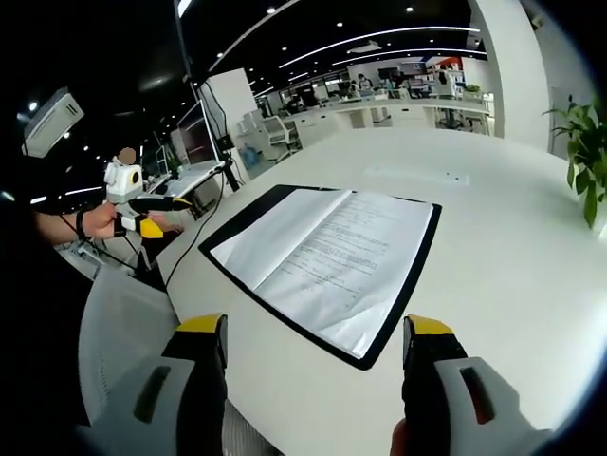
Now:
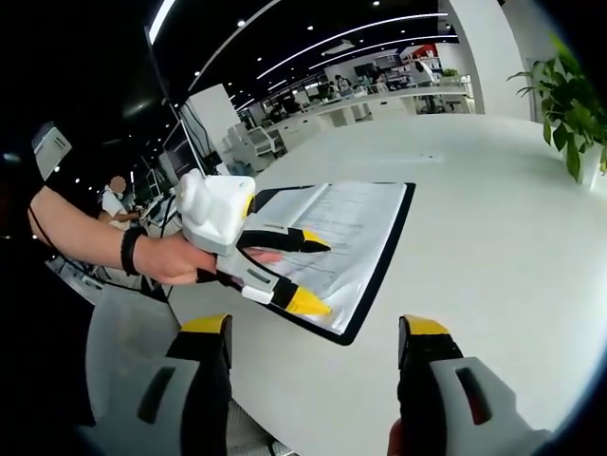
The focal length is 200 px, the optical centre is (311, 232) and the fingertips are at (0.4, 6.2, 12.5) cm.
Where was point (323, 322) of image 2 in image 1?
[343, 344]
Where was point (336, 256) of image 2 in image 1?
[359, 273]
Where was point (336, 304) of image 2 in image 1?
[357, 327]
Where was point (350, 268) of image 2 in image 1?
[373, 290]
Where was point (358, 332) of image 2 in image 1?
[378, 358]
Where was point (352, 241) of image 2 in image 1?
[376, 260]
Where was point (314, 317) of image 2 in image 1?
[332, 338]
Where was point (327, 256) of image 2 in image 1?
[350, 272]
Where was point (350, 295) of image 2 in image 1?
[372, 320]
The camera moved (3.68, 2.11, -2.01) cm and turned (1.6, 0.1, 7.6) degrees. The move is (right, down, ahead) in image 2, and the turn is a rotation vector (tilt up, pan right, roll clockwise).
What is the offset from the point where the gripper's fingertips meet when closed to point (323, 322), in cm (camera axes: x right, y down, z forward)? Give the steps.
Match in image 1: (343, 344)
Lens distortion: too large to triangulate
Depth ≈ 20.7 cm
Right of the camera ≈ 1.4 cm
Down from the camera ≈ 10.1 cm
From the fingertips = (right, down, depth) − fingertips = (1.4, 10.1, 20.7) − (0.4, 6.2, 12.5) = (1.0, 3.9, 8.2) cm
Between the fingers? no
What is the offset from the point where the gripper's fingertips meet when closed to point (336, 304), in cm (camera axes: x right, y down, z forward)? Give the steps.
Match in image 1: (357, 327)
Lens distortion: too large to triangulate
Depth ≈ 21.6 cm
Right of the camera ≈ 2.8 cm
Down from the camera ≈ 8.2 cm
From the fingertips = (right, down, depth) − fingertips = (2.8, 8.2, 21.6) − (0.4, 6.2, 12.5) = (2.4, 2.0, 9.1) cm
Between the fingers? no
